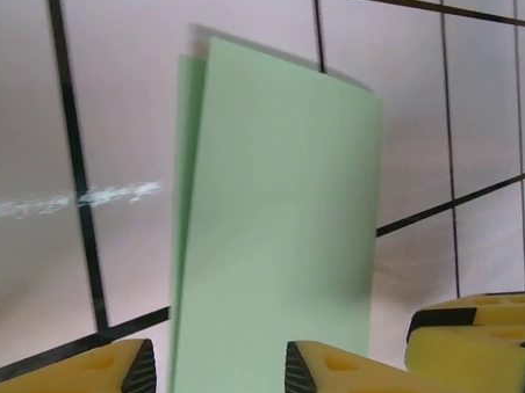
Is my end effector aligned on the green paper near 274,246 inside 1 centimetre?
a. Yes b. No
b.
